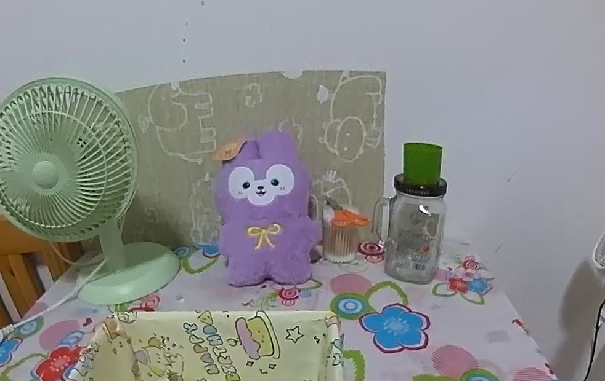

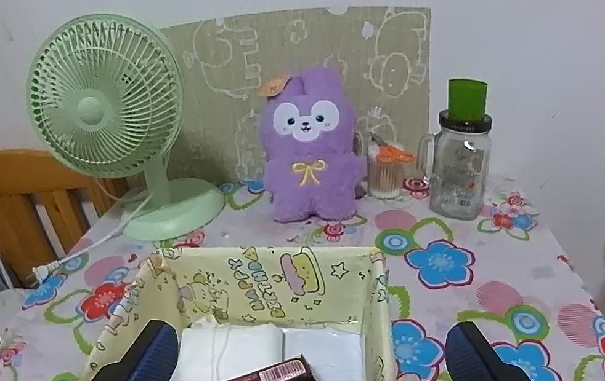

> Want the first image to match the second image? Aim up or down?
down
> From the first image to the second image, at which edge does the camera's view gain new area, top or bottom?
bottom
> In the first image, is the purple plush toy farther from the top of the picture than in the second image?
yes
